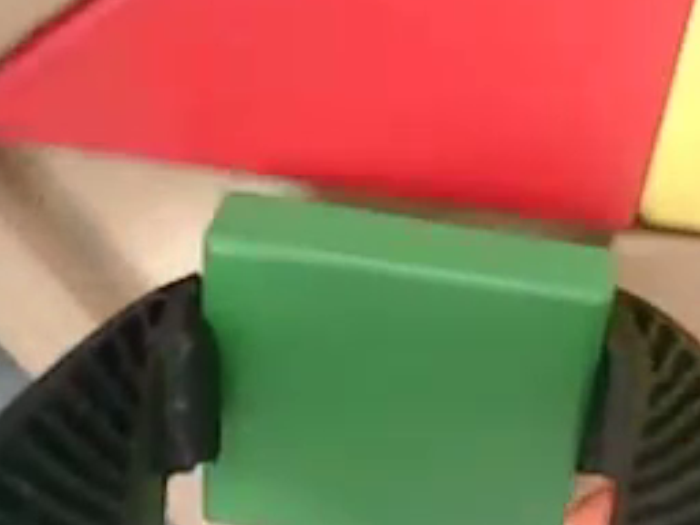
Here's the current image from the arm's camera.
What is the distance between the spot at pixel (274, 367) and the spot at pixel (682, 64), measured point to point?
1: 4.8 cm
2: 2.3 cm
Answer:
1: 4.8 cm
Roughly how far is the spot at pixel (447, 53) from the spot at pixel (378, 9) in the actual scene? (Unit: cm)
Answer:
0.8 cm
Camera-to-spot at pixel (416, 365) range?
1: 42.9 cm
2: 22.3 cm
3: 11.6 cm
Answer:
3: 11.6 cm
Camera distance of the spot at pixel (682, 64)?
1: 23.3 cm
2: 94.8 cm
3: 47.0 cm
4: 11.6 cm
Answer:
4: 11.6 cm
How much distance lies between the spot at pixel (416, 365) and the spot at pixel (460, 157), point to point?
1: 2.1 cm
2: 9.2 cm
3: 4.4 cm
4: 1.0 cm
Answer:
1: 2.1 cm
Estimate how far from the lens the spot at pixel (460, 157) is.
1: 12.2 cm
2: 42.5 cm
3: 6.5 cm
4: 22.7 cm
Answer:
1: 12.2 cm
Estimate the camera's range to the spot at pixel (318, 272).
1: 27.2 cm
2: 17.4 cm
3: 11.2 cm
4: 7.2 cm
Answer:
3: 11.2 cm
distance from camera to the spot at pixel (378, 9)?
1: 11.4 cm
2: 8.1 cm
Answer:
1: 11.4 cm
